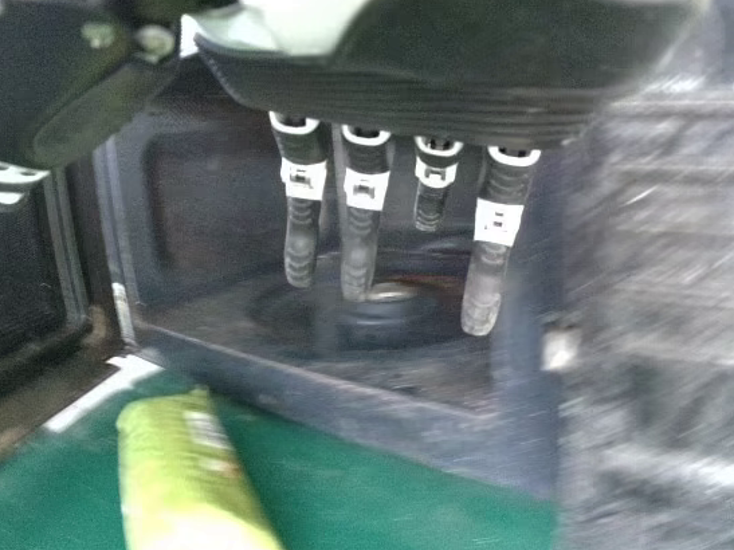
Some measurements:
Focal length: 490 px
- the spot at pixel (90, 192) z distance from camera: 370 millimetres
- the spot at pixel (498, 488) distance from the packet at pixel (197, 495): 137 millimetres
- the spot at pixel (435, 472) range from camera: 243 millimetres
